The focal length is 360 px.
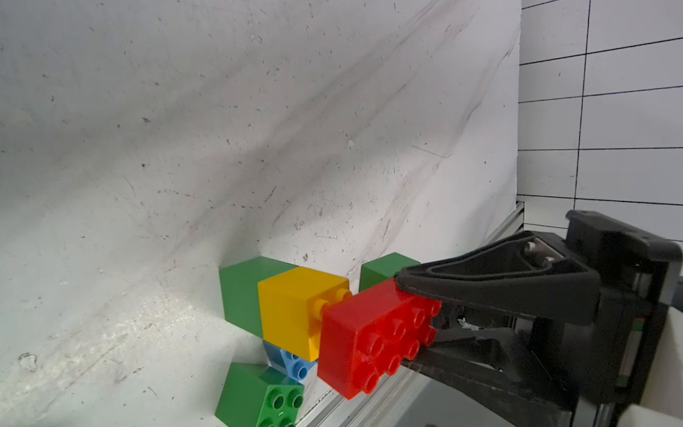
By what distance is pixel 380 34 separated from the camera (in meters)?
0.322

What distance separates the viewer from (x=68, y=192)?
159mm

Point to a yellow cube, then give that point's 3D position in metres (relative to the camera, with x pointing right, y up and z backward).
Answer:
(291,309), at (-0.024, -0.045, -0.178)

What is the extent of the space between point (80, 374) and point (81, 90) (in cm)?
12.0

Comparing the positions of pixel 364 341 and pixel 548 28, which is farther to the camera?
pixel 548 28

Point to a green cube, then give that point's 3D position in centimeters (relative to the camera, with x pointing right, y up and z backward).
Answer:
(239, 293), at (-5.8, -4.4, -20.7)

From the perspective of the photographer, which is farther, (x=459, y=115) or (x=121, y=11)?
(x=459, y=115)

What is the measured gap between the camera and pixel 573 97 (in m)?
0.599

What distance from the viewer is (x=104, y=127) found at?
6.59 inches

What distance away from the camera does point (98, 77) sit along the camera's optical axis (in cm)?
16.5

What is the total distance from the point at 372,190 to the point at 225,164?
152mm

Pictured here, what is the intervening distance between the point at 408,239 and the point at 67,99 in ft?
1.010

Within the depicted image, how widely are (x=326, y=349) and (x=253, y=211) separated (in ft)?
0.372

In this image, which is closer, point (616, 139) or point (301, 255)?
point (301, 255)

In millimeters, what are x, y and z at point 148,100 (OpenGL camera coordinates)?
(-94, 51, -181)

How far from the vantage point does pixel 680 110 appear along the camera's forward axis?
1.707ft

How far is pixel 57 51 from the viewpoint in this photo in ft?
0.504

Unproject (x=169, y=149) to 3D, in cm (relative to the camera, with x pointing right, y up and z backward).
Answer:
(-8.9, 3.1, -19.0)

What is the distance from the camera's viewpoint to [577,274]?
145 mm
